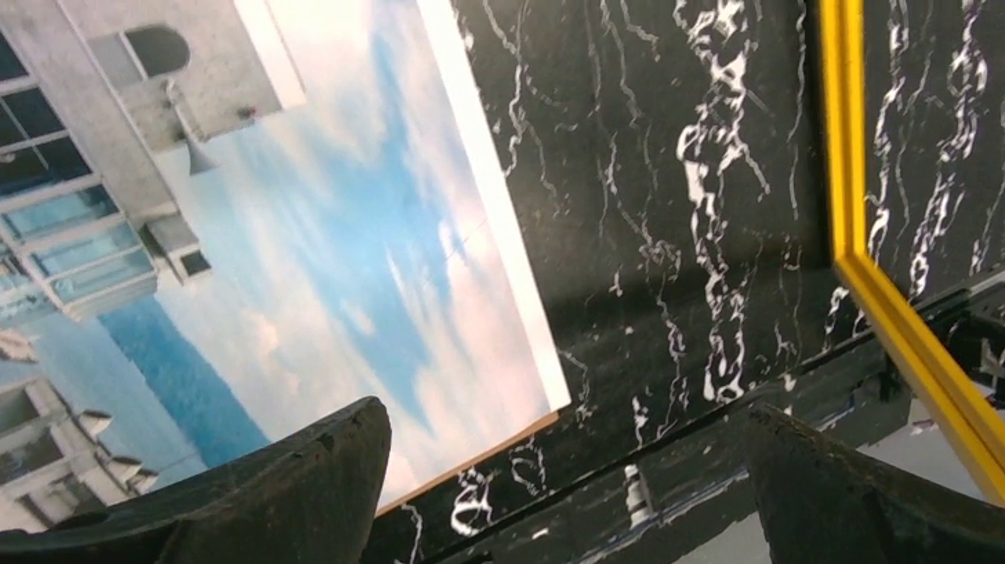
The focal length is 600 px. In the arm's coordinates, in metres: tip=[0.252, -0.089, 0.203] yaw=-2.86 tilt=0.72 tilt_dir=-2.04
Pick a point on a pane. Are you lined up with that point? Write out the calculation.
Pane: at (100, 279)
Spot straight below the gripper: (380, 256)
Gap right in the picture ≈ -0.113 m
Gap up in the picture ≈ 0.006 m (measured parallel to the ground, though from here the point appears below the landing spot)
Picture right, in the arm's axes = (cos(yaw), sin(yaw)) = (cos(-2.86), sin(-2.86)) = (-0.961, -0.278)
Picture up, in the arm's axes = (-sin(yaw), cos(yaw)) = (0.278, -0.961)
Move = gap right × picture right + gap up × picture up = -0.113 × (-0.961, -0.278) + 0.006 × (0.278, -0.961) = (0.110, 0.026) m
Target = tip + move = (0.252, -0.089) + (0.110, 0.026) = (0.362, -0.063) m
Distance to move = √(0.110² + 0.026²) = 0.113 m
Lined up (within 0.02 m)? 0.113 ≥ 0.02, so no
